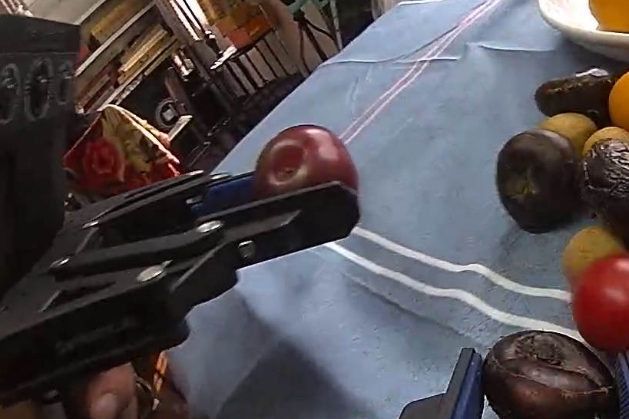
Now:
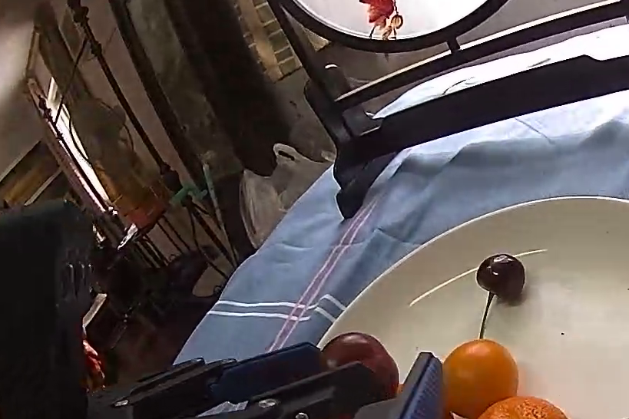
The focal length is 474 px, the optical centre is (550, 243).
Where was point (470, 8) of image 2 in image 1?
out of view
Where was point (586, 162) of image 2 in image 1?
out of view
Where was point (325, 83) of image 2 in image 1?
out of view
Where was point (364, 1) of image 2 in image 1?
out of view
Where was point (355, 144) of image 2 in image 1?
out of view
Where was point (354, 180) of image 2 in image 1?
out of view
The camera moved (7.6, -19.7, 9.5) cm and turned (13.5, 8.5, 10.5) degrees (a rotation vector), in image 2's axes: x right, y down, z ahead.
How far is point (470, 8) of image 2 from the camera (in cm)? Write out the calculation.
Match in image 1: out of view, so can't triangulate
Depth ~ 38.8 cm
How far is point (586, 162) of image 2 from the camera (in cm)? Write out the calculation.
Match in image 1: out of view, so can't triangulate
Depth ~ 39.2 cm
